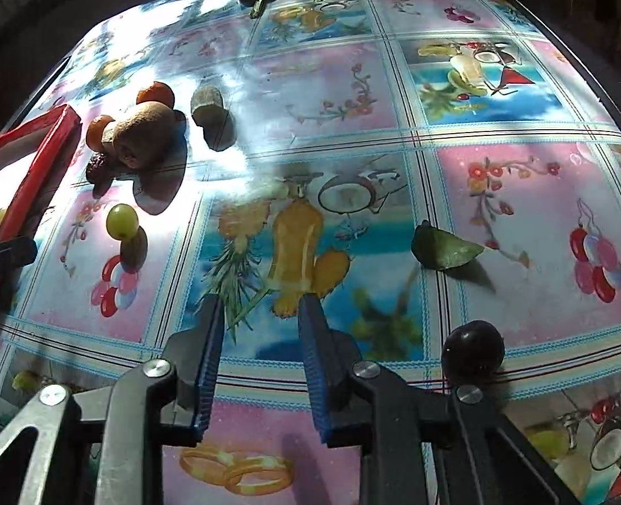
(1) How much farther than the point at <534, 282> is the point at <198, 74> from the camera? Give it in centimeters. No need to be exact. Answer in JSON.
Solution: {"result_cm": 16}
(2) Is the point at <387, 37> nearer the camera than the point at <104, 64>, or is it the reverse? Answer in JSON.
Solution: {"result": "point at <387, 37>"}
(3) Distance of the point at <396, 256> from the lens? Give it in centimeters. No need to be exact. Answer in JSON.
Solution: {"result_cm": 17}
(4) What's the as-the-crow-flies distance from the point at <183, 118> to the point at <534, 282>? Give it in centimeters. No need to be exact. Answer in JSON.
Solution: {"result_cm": 30}
